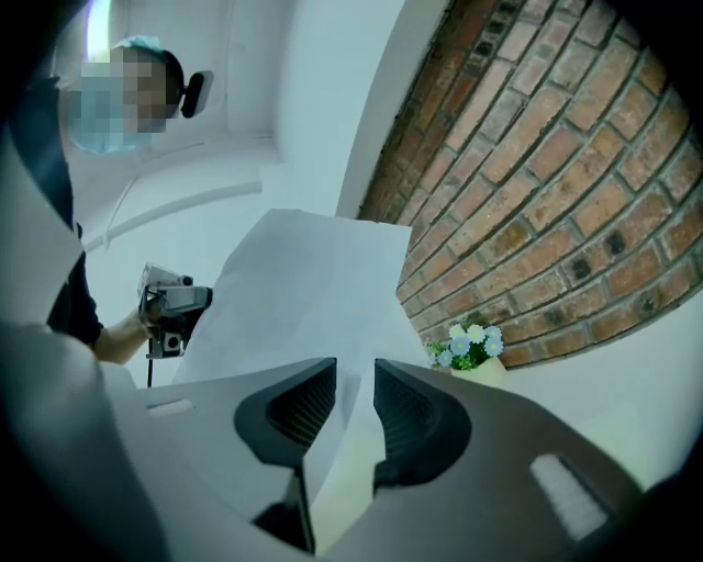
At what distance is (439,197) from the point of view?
36.1cm

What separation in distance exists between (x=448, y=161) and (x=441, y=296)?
350 millimetres

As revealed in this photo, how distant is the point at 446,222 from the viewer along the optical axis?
368mm

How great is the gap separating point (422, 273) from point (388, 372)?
44.0 cm

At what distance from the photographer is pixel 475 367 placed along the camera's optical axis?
27.7 centimetres

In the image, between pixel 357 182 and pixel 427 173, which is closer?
pixel 427 173

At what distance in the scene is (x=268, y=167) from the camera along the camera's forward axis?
2.856ft

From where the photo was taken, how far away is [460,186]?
30.6 centimetres

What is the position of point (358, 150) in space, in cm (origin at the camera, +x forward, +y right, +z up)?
(38.4, 0.8, 34.5)

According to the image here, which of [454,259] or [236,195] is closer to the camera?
[454,259]

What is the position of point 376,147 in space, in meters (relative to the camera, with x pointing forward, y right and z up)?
(0.396, 0.058, 0.370)

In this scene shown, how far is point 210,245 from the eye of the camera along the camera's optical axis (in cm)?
69.1

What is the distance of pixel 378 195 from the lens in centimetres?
55.4

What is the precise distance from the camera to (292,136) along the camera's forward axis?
28.87 inches

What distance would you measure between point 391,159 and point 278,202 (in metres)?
0.593

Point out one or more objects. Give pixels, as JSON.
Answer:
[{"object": "paper", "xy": [319, 285]}]

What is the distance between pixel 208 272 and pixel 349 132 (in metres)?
0.812

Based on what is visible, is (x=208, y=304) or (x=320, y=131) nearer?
(x=208, y=304)
